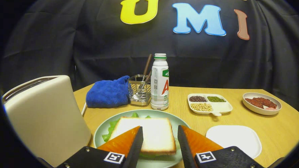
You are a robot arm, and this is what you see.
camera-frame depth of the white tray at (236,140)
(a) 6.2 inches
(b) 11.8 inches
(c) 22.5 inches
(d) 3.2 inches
a

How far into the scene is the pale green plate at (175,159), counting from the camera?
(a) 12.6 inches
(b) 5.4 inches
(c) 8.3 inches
b

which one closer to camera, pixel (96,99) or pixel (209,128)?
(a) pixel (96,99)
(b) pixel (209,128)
b

